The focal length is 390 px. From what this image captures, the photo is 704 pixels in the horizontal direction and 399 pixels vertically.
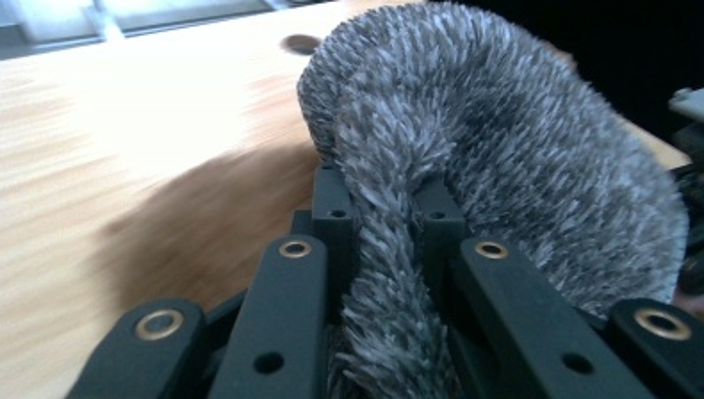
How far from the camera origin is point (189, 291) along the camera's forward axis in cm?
22.9

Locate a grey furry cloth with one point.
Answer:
(505, 136)

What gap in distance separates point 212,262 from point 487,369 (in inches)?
8.19

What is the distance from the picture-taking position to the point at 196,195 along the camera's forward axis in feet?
0.908

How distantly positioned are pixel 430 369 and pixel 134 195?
0.843ft

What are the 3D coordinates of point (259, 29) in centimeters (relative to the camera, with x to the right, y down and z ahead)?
(-10.9, -20.0, 45.0)

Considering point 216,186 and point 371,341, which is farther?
point 216,186

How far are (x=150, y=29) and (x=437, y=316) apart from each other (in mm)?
1813

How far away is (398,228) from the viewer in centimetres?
9.0

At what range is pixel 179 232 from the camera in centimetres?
25.4

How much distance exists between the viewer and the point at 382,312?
0.273 ft

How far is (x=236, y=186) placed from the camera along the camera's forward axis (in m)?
0.288

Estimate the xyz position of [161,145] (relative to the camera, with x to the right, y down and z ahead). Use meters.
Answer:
(-0.152, -0.043, 0.304)

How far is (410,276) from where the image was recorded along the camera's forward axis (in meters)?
0.086

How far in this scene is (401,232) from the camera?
9.0 centimetres

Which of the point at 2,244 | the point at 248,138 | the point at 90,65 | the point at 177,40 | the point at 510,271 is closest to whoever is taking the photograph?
the point at 510,271

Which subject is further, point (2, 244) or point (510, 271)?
point (2, 244)

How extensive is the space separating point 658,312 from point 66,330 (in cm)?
25.2
